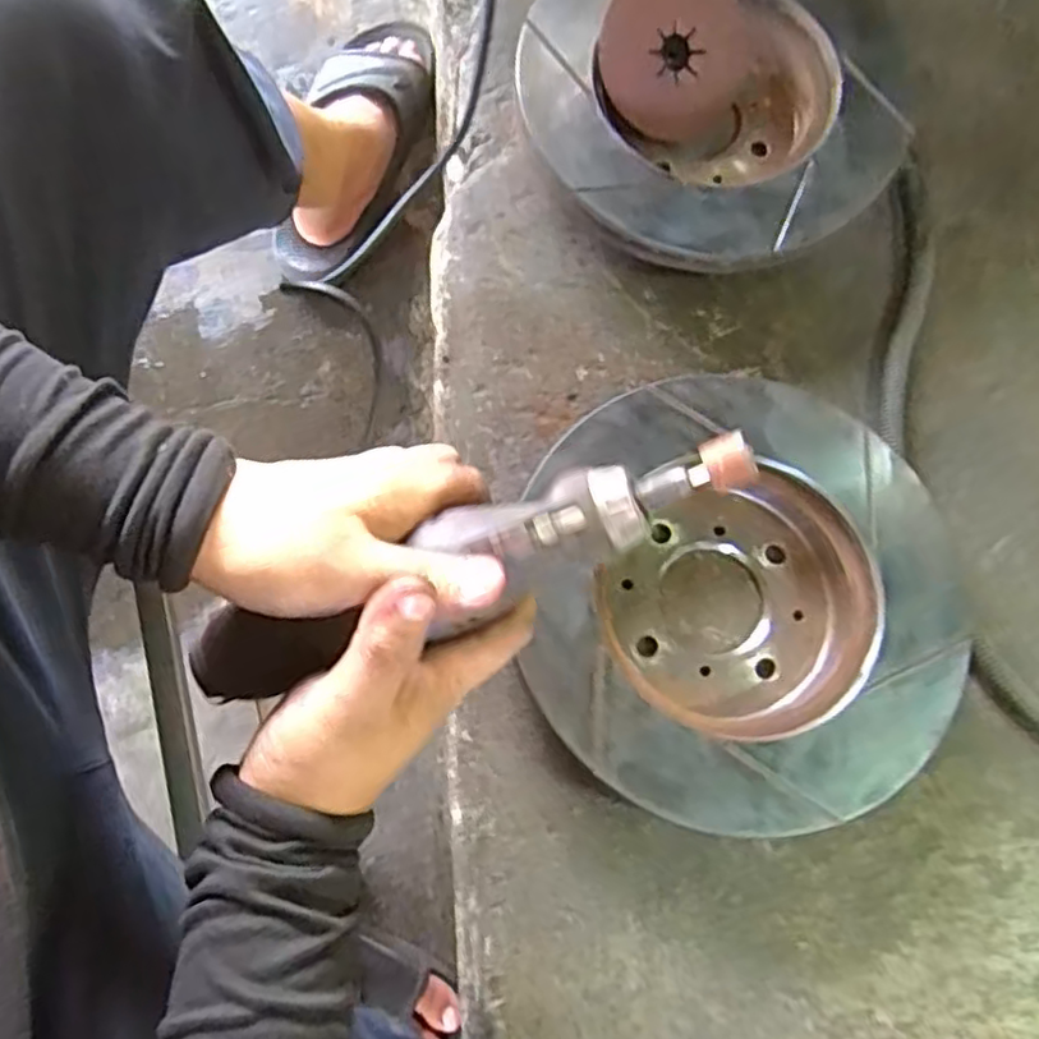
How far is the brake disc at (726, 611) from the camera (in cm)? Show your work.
Edges: (744, 375), (744, 840)
Real size ≈ 27.4 cm
Apparent size = 840 − 375 = 465 px
Focal length ≈ 820 px
Distance = focal length × real size / apparent size = 820 × 27.4 / 465 = 48.3 cm
